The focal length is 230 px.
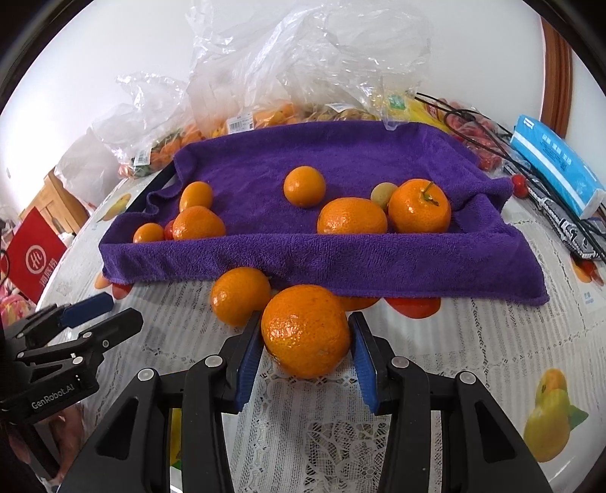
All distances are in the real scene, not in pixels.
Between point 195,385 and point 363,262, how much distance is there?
97 mm

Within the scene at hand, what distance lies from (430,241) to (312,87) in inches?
11.53

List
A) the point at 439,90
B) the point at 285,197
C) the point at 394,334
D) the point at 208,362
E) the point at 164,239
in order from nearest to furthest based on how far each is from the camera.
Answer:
the point at 208,362
the point at 394,334
the point at 164,239
the point at 285,197
the point at 439,90

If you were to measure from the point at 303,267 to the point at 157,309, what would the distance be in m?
0.12

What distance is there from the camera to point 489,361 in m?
0.09

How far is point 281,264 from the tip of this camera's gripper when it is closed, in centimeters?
3.6

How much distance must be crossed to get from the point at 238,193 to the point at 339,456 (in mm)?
228

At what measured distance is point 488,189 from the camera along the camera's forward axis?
0.13 meters

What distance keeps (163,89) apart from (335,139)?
0.25 meters

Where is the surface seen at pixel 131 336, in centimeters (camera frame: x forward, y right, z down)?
(12.0, -12.2, 5.4)

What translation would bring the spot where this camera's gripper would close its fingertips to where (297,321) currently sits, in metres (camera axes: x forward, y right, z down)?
(-0.036, -0.005, -0.011)

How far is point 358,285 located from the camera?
13.0 centimetres

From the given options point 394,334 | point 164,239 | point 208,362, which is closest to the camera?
point 208,362

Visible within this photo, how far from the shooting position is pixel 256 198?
21.2 cm

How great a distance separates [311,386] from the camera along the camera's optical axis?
106mm

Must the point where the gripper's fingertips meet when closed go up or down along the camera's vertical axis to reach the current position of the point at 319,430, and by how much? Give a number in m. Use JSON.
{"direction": "down", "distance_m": 0.047}

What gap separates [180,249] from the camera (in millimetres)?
135

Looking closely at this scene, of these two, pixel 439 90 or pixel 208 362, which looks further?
pixel 439 90

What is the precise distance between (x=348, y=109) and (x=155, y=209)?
283 mm

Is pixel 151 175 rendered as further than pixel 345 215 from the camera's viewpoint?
Yes

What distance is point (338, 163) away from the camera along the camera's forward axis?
0.778ft

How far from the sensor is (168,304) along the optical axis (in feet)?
0.49

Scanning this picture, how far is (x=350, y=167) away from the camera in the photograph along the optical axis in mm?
229

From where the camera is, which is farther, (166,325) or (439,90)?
(439,90)

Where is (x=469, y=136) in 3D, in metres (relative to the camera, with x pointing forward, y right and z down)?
(0.219, 0.212, -0.159)

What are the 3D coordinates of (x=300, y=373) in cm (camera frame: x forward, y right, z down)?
(9.4, -0.3, 5.0)

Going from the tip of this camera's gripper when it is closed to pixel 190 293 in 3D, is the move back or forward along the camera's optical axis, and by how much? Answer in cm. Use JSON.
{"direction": "forward", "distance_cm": 2.5}
